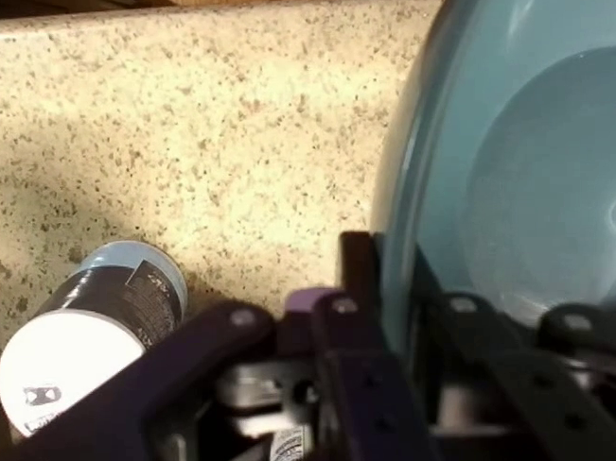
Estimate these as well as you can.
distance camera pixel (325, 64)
46.5 centimeters

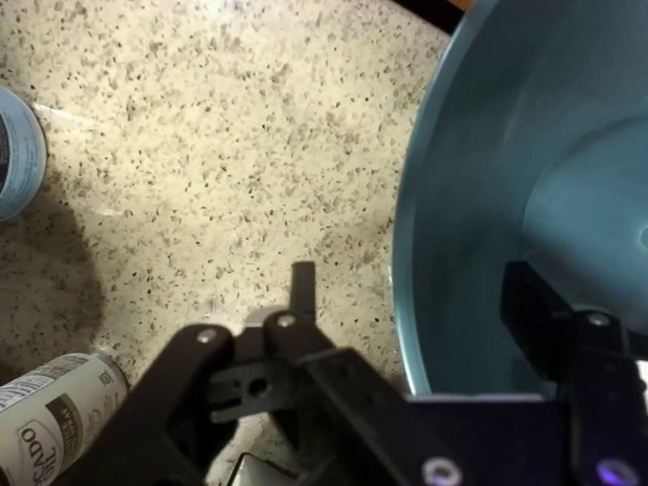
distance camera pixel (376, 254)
28.6 centimeters

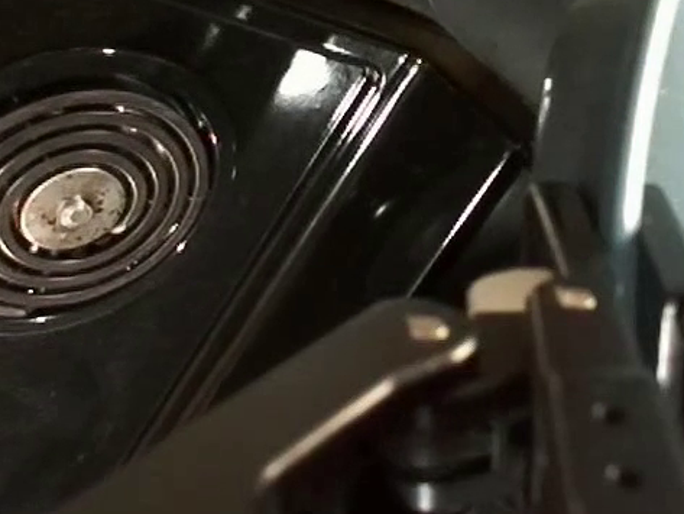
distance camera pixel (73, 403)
66.3 centimeters

